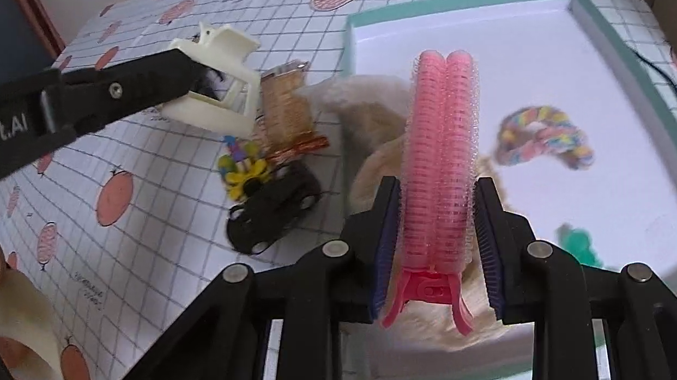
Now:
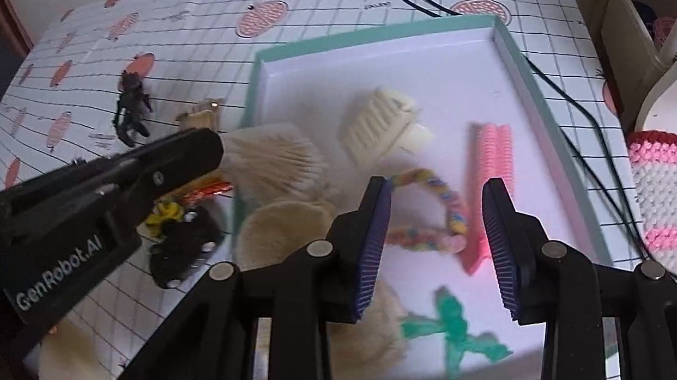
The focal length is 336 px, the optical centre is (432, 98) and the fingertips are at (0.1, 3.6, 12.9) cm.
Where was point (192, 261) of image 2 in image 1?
[283, 222]
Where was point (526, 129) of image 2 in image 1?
[615, 83]
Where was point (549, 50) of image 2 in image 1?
[619, 20]
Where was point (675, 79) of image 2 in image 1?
out of view
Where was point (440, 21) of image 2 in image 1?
out of view
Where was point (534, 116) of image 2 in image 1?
[622, 72]
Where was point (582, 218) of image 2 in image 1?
out of view
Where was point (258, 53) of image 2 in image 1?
[345, 20]
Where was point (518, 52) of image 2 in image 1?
[600, 16]
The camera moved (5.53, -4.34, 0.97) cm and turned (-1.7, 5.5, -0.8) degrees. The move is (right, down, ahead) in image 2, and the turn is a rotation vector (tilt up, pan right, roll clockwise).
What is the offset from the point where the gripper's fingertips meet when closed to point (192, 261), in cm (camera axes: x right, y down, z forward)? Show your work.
In image 1: (283, 222)
Lens distortion: too large to triangulate
Depth: about 16.2 cm
Right of the camera: about -16.1 cm
Down from the camera: about 11.0 cm
Offset = (right, down, depth) - fingertips = (-16.1, 11.0, 16.2) - (0.1, 3.6, 12.9) = (-16.2, 7.4, 3.3) cm
Between the fingers? no
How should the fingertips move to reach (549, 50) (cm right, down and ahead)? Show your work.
In image 1: (619, 20)
Lens distortion: too large to triangulate
Depth: about 32.3 cm
Right of the camera: about 11.8 cm
Down from the camera: about -4.9 cm
Offset = (right, down, depth) - fingertips = (11.8, -4.9, 32.3) - (0.1, 3.6, 12.9) = (11.7, -8.5, 19.4) cm
Between the fingers? no
